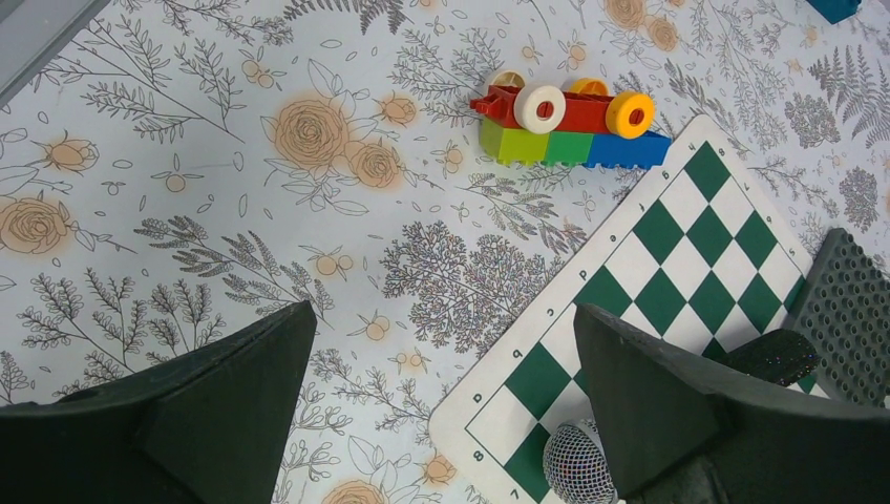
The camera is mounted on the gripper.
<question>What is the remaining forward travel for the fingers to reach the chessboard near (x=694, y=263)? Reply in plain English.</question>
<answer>Projected onto the approach axis, the distance from the fingertips to the chessboard near (x=694, y=263) comes to 13.9 centimetres.</answer>
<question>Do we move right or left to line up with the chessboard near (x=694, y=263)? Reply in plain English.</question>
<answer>Relative to the end effector, the chessboard near (x=694, y=263) falls on the right.</answer>
